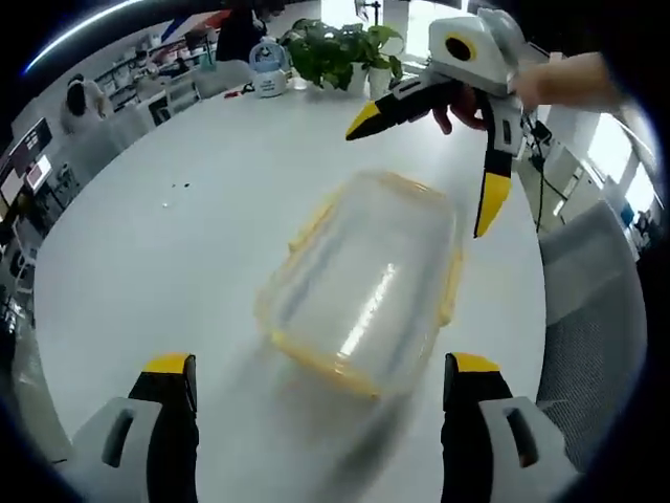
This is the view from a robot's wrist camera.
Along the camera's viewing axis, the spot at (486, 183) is 12.4 cm out.
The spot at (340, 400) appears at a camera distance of 15.2 cm.
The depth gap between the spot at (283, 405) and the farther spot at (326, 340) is 3.5 cm.
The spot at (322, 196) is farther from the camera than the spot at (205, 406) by 14.8 cm.
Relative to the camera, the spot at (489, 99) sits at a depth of 11.8 cm.
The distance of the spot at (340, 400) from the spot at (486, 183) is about 20.0 cm.
